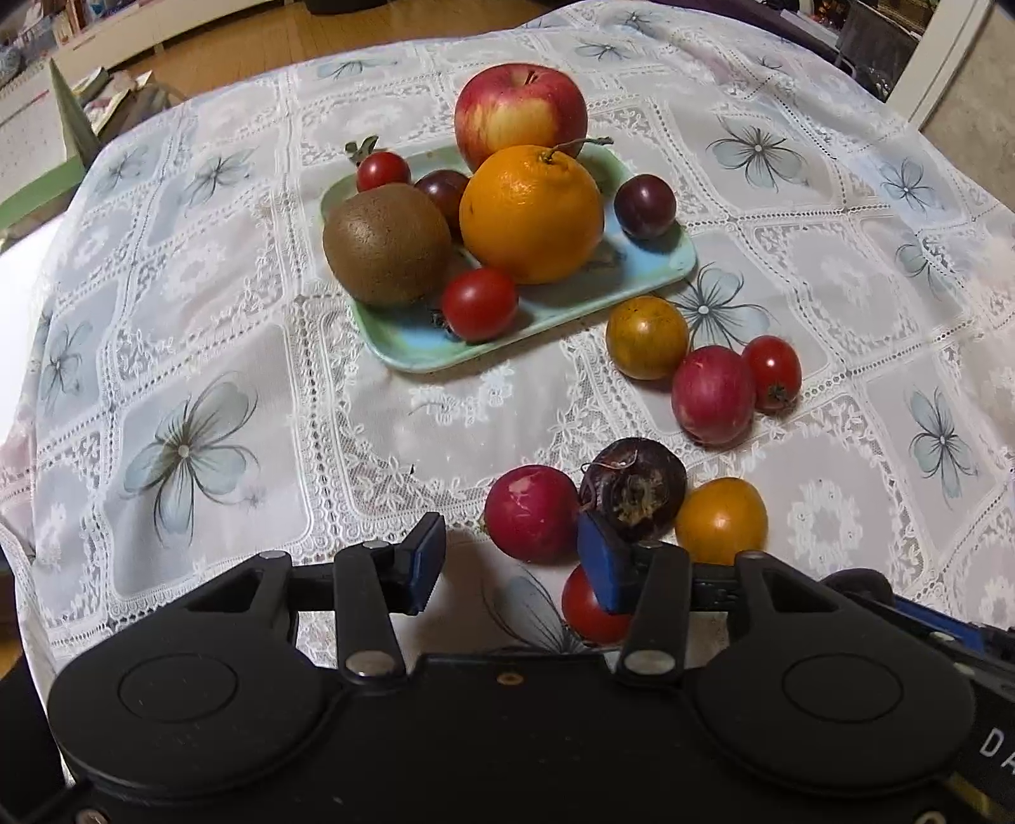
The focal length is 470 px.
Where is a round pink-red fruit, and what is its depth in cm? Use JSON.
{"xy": [531, 512], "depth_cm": 15.8}
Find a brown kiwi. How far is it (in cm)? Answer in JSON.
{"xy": [386, 244], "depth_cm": 18.9}
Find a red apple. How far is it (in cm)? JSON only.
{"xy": [521, 105], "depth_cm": 20.1}
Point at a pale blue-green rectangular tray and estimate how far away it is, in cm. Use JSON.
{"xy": [413, 346], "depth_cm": 21.1}
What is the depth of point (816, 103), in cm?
35.6
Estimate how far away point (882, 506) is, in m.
0.182
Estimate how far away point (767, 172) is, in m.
0.289
